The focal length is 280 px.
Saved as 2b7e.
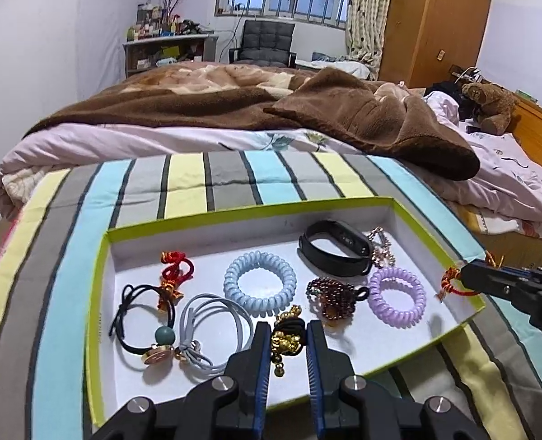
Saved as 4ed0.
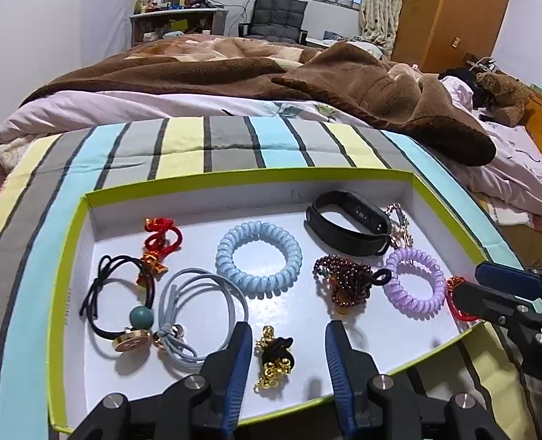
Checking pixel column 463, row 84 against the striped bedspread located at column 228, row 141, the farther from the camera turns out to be pixel column 463, row 84.
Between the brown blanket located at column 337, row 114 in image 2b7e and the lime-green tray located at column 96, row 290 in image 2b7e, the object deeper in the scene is the brown blanket.
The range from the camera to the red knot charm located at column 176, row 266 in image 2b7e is 19.8 centimeters.
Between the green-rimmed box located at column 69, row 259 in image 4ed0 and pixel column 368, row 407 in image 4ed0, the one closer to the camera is pixel column 368, row 407 in image 4ed0.
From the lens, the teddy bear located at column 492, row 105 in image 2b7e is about 104.0 centimeters away.
